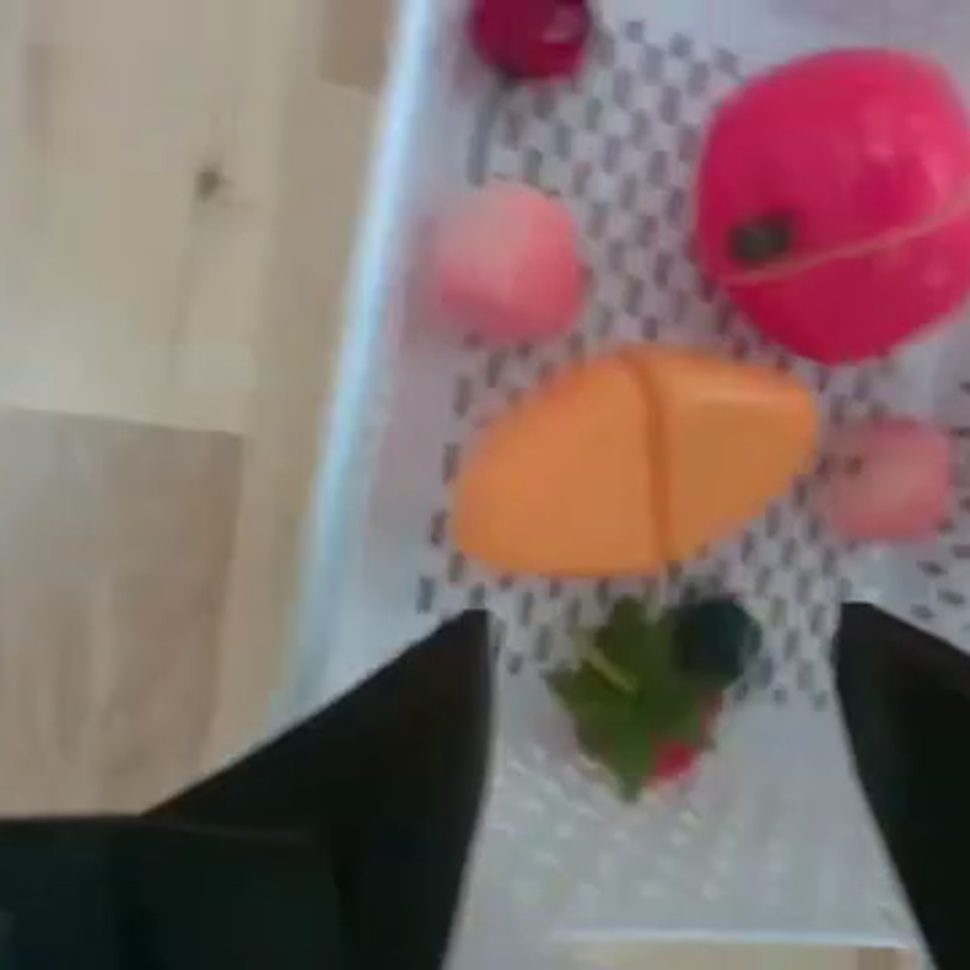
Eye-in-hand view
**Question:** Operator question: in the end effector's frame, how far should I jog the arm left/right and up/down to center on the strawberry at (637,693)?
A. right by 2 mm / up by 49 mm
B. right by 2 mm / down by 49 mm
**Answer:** B

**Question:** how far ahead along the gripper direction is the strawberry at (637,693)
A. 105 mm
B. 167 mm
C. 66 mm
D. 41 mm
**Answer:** C

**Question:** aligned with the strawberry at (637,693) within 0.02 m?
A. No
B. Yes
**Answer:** A

